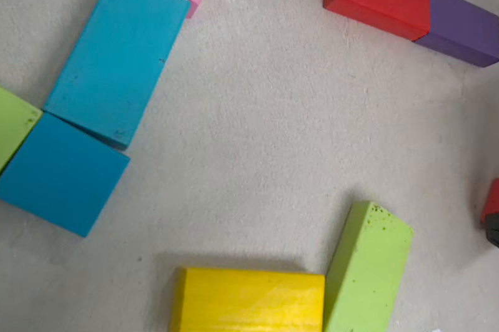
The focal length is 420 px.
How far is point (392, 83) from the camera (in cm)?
22.6
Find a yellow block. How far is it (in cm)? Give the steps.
Location: (242, 312)
Edges: (172, 312), (322, 318)
Apparent size = √((322 − 172)² + (318 − 312)²) = 150 px
Real size ≈ 5.9 cm
Distance = focal length × real size ÷ apparent size = 420 × 5.9 ÷ 150 = 16.5 cm
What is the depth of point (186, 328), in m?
0.146
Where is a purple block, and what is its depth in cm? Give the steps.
Location: (463, 34)
Edges: (452, 56), (472, 4)
Apparent size = √((472 − 452)² + (56 − 4)²) = 56 px
Real size ≈ 3.2 cm
Distance = focal length × real size ÷ apparent size = 420 × 3.2 ÷ 56 = 24.0 cm
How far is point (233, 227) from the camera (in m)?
0.172
